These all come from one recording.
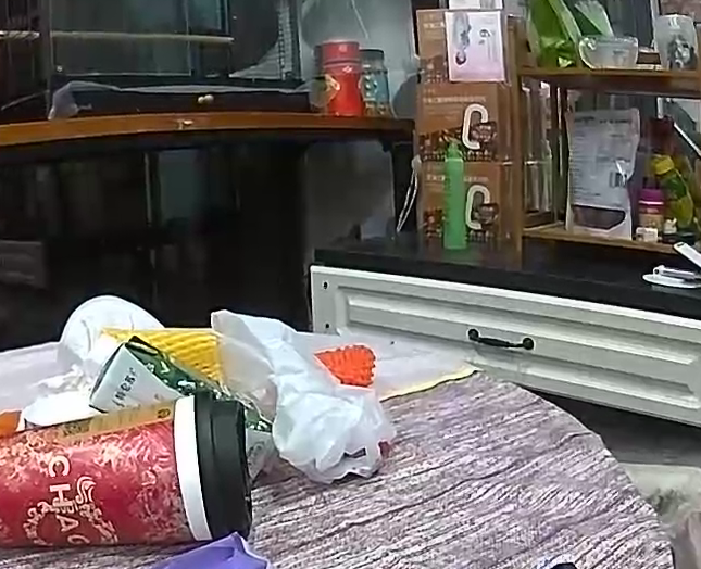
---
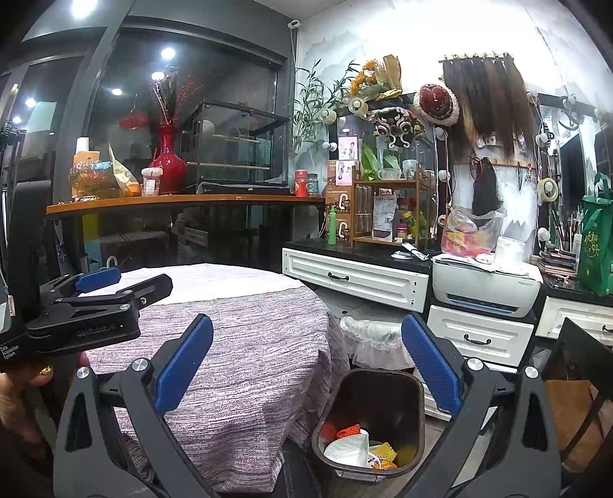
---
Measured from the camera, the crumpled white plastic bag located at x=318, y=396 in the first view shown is 40.4 centimeters away.
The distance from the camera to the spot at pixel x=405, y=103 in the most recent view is 102.7 centimeters.
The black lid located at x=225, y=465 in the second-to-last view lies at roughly 32.4 centimeters from the camera.
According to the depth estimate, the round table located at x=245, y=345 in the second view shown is 35.8 centimeters from the camera.
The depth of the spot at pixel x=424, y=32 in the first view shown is 128.9 centimeters.
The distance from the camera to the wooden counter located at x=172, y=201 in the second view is 83.5 centimeters.
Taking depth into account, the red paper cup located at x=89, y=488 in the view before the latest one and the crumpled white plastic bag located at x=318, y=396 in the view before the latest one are 15.0 centimeters apart.
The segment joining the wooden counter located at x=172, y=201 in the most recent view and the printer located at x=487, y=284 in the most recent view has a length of 117.8 centimeters.
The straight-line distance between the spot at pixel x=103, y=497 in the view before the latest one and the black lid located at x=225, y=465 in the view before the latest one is 6.7 centimeters.
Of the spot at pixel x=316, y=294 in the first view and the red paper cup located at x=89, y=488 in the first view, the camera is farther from the spot at pixel x=316, y=294 in the first view.
